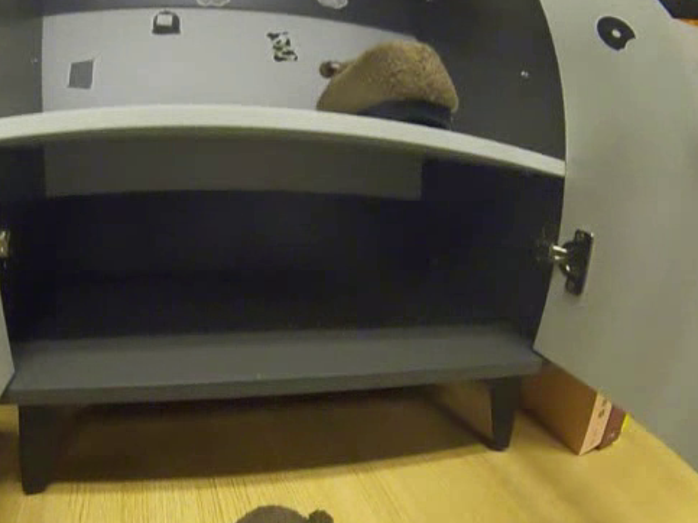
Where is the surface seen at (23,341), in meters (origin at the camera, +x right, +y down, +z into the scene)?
(-0.274, 0.070, 0.317)

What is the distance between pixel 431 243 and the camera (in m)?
0.661

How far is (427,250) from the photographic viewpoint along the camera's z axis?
670 mm

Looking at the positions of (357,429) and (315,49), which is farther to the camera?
(315,49)

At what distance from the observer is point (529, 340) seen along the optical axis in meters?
0.469

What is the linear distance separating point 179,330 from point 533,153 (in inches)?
14.51

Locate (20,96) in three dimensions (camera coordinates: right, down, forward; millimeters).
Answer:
(-312, -223, 373)

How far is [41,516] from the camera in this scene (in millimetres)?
255

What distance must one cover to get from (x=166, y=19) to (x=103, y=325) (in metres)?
0.463

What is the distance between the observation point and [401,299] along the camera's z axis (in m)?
0.555

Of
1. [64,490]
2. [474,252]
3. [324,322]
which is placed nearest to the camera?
[64,490]

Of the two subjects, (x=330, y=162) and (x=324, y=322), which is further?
(x=330, y=162)

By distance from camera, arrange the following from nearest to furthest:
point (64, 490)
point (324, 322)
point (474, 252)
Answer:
point (64, 490)
point (324, 322)
point (474, 252)

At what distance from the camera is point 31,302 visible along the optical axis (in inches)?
15.50

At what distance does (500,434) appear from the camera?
46.7 centimetres

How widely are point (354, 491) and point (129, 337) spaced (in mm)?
260

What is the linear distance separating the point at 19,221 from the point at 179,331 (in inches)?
7.65

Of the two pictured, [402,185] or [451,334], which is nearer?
[451,334]

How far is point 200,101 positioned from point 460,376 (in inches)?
18.66

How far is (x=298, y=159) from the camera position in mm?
620

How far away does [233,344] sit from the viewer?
0.375 meters

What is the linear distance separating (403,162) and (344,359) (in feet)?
1.359

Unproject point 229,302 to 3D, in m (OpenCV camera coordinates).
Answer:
(-0.125, 0.049, 0.471)
